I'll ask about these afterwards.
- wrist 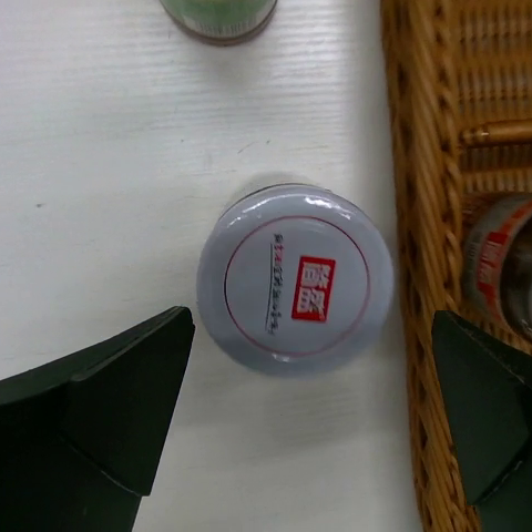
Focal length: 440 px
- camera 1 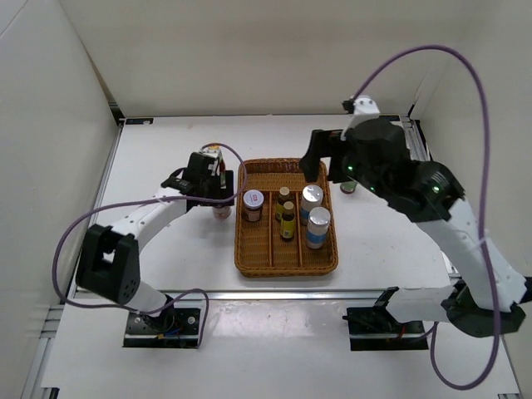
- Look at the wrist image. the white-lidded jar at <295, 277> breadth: 0.06 m
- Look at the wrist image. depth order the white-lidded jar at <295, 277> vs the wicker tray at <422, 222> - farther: The wicker tray
